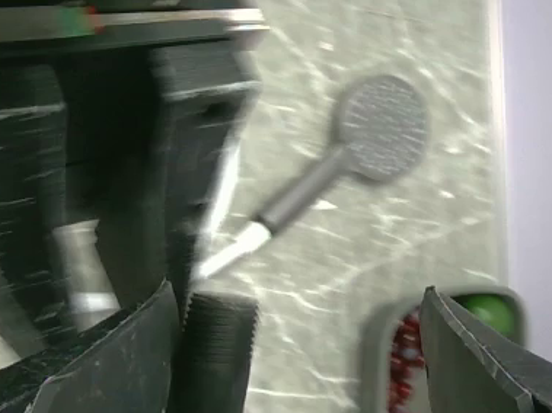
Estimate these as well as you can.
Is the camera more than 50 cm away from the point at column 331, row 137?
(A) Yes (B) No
(A)
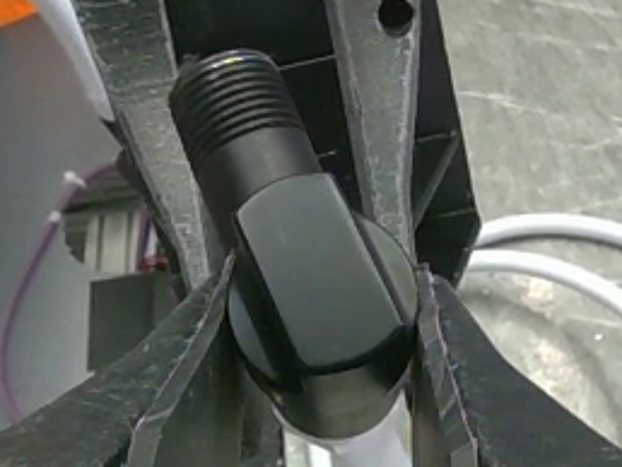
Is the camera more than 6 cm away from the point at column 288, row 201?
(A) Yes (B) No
(A)
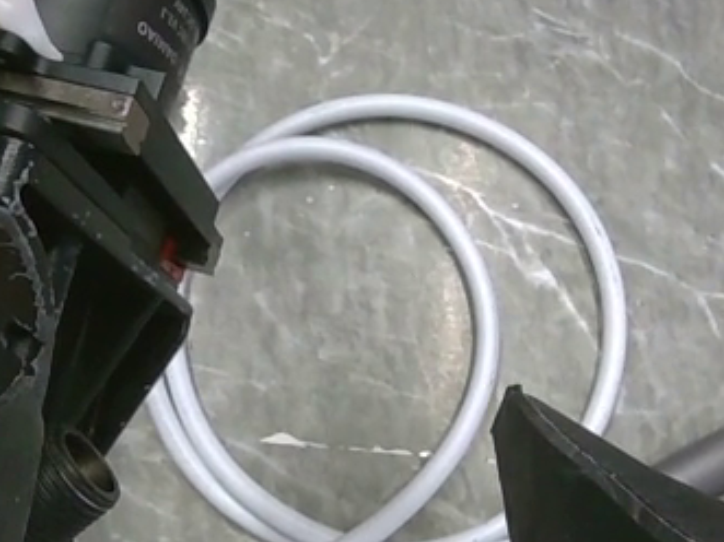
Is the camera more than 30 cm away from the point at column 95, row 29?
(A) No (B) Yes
(A)
